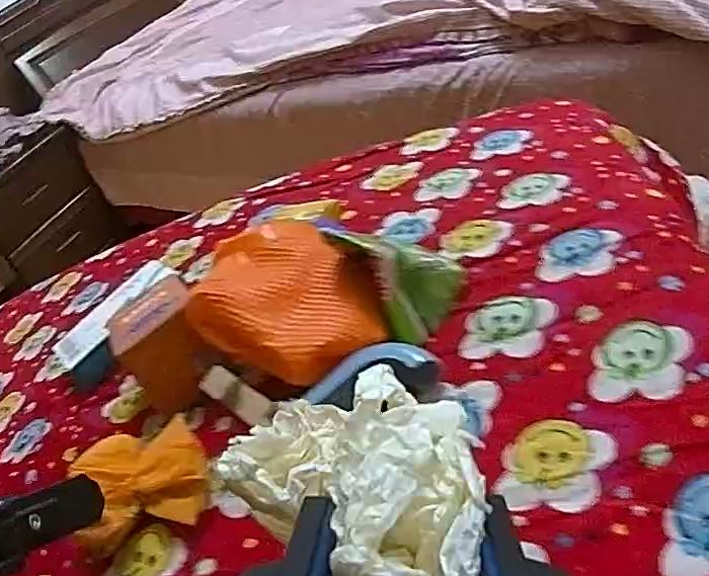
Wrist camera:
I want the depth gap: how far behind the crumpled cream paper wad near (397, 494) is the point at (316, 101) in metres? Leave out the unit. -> 1.03
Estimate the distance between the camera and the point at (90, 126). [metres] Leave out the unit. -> 1.76
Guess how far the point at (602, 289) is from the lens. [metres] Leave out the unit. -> 0.24
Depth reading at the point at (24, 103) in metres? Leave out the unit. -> 1.97
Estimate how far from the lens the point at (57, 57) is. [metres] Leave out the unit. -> 1.98
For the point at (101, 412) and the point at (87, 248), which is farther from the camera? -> point at (87, 248)
